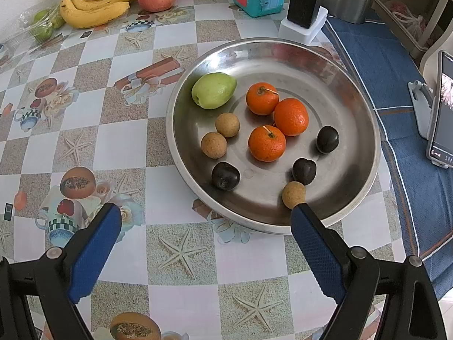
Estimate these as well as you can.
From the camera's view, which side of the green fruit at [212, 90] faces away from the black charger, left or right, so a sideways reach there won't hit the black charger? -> Left
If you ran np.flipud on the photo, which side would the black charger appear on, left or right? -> Right
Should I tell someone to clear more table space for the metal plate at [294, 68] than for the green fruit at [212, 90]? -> Yes
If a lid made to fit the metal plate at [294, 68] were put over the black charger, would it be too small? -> No
